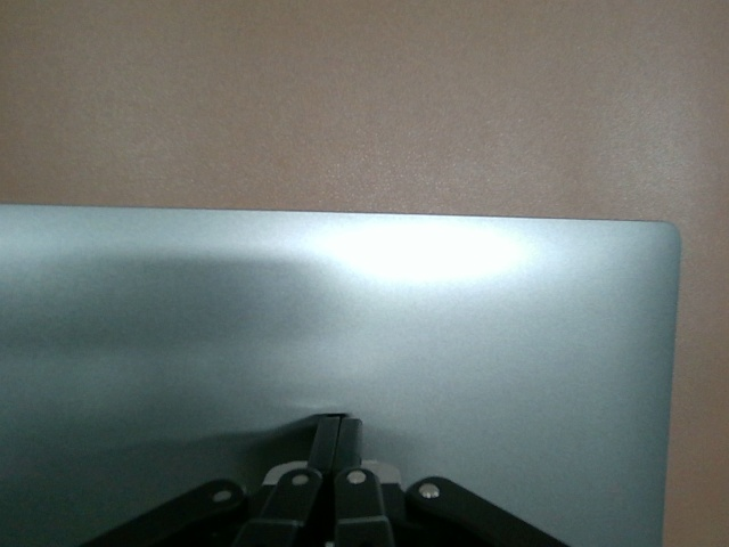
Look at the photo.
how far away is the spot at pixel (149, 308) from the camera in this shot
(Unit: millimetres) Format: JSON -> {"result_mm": 148}
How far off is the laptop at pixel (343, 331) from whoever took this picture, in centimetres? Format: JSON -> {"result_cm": 16.3}
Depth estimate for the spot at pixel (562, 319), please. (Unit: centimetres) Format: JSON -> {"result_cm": 18.2}
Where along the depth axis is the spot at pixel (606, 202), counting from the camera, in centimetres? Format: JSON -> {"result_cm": 18.8}
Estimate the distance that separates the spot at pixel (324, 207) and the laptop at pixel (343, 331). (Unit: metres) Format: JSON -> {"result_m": 0.046}
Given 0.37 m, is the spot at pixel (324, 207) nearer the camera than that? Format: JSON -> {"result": true}
